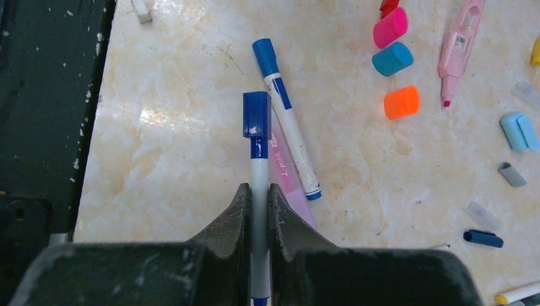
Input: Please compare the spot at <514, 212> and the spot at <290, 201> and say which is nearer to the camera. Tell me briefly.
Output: The spot at <290, 201>, I think.
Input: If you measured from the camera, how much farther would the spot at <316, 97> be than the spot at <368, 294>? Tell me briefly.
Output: Looks like 225 mm.
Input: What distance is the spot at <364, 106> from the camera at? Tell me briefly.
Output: Estimated at 268 mm.
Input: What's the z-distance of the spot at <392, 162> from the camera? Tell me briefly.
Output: The depth is 273 mm.
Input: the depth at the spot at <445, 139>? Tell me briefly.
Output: That's 290 mm.
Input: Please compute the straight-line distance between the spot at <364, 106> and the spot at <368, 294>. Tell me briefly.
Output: About 258 mm, straight-line.
